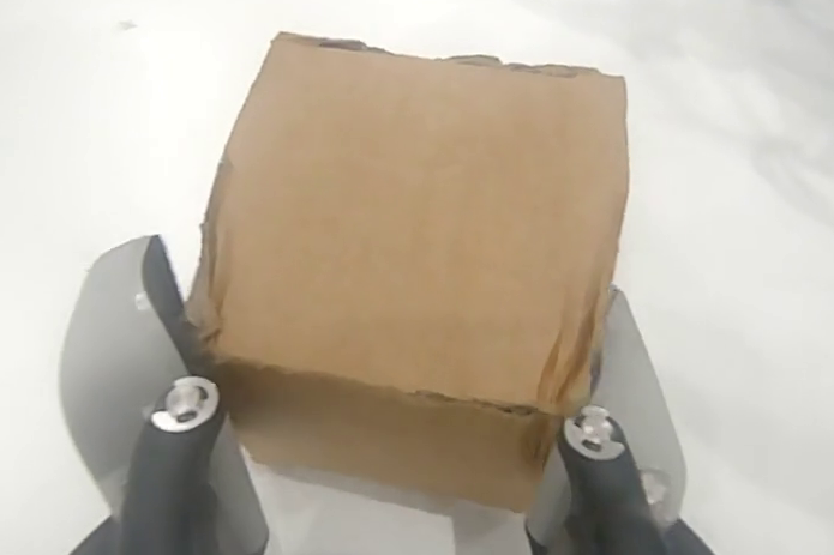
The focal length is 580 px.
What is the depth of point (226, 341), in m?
0.096
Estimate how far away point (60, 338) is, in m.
0.184
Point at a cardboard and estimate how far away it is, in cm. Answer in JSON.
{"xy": [399, 302], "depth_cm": 9.8}
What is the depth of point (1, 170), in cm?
22.2
